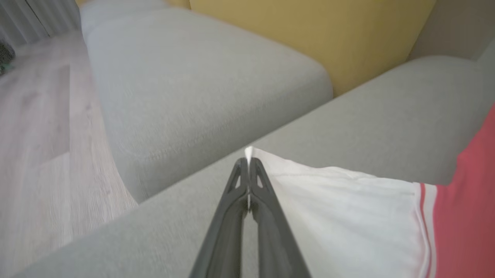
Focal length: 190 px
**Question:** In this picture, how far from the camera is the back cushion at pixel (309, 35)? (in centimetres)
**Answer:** 55.3 cm.

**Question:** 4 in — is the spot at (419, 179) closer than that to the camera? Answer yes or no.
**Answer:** No.

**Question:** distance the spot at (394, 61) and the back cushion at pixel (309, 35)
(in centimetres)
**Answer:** 26.8 cm.

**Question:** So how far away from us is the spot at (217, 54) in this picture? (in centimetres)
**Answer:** 51.2 cm.

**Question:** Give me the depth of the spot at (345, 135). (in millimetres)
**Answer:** 276 mm.

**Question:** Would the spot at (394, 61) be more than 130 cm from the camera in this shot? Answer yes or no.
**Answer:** No.

